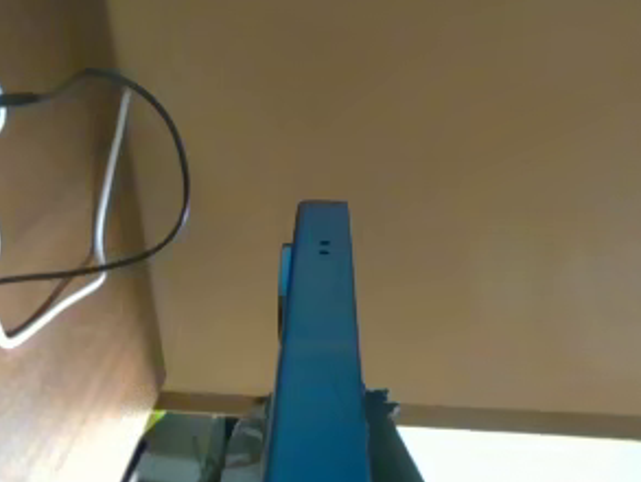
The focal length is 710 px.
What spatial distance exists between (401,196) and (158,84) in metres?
0.328

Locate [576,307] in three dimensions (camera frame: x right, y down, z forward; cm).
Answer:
(32.4, 8.4, 90.4)

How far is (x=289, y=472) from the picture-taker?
0.246 ft

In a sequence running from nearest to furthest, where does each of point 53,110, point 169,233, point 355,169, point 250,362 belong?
point 53,110, point 355,169, point 169,233, point 250,362

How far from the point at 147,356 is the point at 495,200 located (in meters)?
0.507

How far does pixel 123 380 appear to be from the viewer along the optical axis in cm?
89.3

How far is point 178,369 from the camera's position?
1.055 m

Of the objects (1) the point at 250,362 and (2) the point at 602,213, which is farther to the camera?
(1) the point at 250,362

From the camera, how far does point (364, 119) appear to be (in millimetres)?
836

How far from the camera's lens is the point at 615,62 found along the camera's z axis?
764 mm

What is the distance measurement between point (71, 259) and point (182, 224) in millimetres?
217

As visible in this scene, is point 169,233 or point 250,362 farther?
point 250,362

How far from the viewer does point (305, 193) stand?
892 mm

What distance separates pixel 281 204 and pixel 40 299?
327 millimetres

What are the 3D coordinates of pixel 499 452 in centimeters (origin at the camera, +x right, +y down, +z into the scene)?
(70.5, 82.5, 284.7)

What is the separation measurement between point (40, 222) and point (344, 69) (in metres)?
0.371

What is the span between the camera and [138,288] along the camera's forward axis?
942 millimetres

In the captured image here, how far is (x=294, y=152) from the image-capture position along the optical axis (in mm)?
870

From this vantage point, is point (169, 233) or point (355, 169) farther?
point (169, 233)

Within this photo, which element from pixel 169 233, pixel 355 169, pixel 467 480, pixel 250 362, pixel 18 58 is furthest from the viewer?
pixel 467 480

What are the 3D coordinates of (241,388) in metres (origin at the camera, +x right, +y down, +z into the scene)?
(-0.114, 0.212, 1.051)

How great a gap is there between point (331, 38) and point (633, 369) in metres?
0.577

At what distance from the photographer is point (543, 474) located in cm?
286.5
